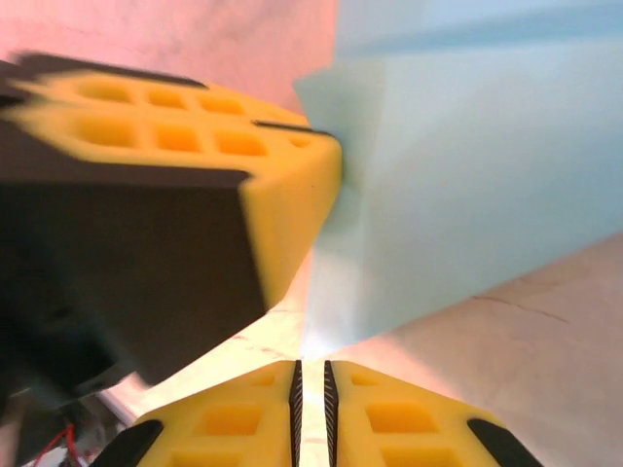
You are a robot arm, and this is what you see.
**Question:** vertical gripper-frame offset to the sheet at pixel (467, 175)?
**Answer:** Approximately 0.048m up.

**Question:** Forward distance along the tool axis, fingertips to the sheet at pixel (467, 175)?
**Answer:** I'd say 0.011m.

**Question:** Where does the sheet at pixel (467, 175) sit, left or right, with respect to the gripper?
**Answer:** Right, no doubt.

